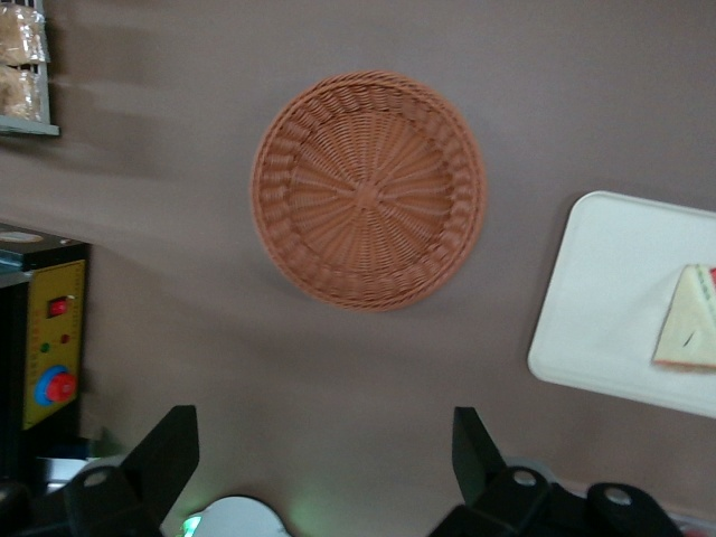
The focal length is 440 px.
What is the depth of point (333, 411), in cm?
65.7
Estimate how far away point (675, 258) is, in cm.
56.0
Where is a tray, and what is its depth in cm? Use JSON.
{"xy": [628, 246], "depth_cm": 56.3}
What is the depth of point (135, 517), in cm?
8.4
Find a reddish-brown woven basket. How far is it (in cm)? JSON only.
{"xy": [369, 185], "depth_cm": 57.9}
